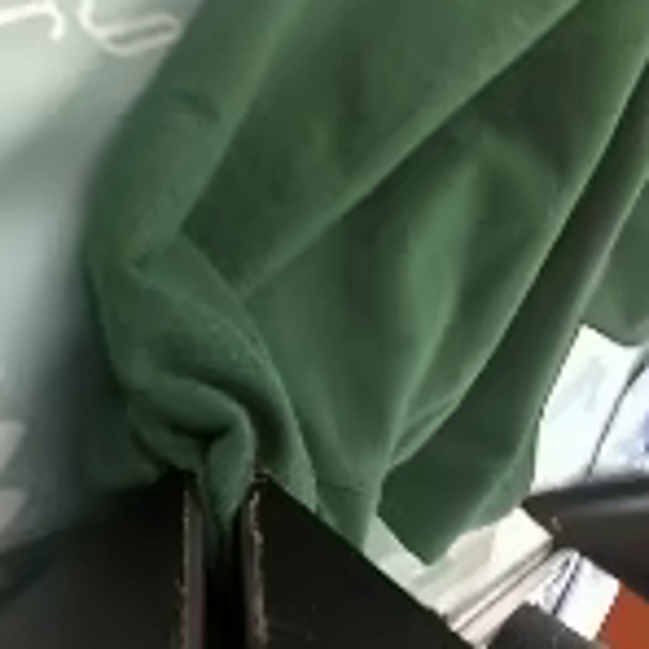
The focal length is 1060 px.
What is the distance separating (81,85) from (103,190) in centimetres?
2.4

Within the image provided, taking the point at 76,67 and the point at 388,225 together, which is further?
the point at 388,225

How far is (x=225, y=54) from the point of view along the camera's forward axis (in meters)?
0.21

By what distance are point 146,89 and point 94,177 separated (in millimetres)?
21

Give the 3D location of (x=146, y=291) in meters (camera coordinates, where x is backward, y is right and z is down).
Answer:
(-0.209, -0.035, -0.007)

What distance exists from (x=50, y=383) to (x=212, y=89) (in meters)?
0.07

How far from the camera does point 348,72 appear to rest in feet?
0.80

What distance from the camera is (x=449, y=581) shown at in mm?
552

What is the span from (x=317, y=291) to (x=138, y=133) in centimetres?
8.1

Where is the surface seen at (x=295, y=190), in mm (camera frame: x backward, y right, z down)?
(-245, -7, -31)

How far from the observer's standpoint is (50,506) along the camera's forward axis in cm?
24.0

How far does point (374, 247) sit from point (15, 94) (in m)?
0.12

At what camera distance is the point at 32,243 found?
0.20 meters

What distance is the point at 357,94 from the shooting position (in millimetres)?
246

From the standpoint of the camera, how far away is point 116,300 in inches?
8.30

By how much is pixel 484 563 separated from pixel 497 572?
4.0 cm

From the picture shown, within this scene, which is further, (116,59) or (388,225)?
(388,225)

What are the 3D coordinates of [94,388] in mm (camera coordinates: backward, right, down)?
(-235, -52, 14)

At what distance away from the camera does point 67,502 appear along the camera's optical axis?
9.65 inches

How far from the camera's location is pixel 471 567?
579mm
